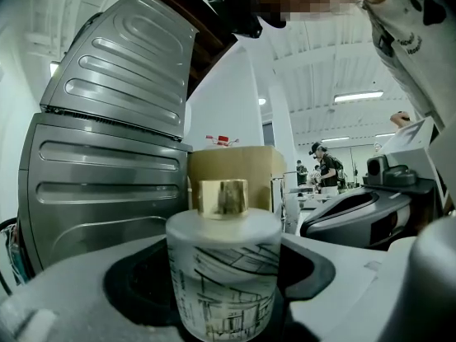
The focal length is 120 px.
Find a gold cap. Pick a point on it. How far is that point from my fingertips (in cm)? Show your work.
Where the fingertips would meet: pixel (230, 231), depth ≈ 11.0 cm
Gold cap: pixel (223, 199), depth ≈ 8.1 cm
Ahead = object depth - fingertip depth = 8.1 - 11.0 = -2.9 cm
Right of the fingertips ≈ -0.7 cm
Down from the fingertips ≈ -3.7 cm
Distance = √(ahead² + right² + down²) = √((-2.9)² + (-0.7)² + (-3.7)²) = 4.8 cm
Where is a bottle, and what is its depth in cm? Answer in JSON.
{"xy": [243, 277], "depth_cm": 7.2}
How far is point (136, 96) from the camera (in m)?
0.30
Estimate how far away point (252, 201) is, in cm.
52.8
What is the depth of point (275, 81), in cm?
167.7
